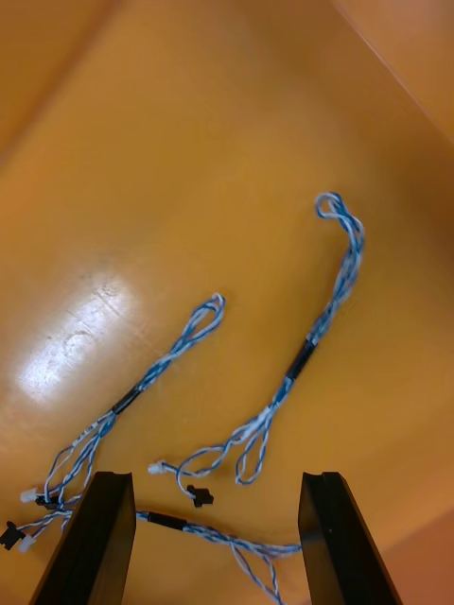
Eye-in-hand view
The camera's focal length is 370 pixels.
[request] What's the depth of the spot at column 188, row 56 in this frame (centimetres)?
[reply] 14.6 centimeters
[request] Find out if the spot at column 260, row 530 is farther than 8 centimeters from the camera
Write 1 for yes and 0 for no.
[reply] 1
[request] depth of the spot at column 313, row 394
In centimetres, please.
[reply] 17.4 centimeters
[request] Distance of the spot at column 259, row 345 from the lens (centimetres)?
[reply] 17.1 centimeters
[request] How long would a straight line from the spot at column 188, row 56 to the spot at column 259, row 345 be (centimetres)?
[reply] 12.3 centimeters
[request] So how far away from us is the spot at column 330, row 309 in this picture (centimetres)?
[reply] 16.2 centimeters
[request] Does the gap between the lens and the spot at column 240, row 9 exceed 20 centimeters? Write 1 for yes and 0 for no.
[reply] 0
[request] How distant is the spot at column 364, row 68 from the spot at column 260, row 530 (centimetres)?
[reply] 21.9 centimeters
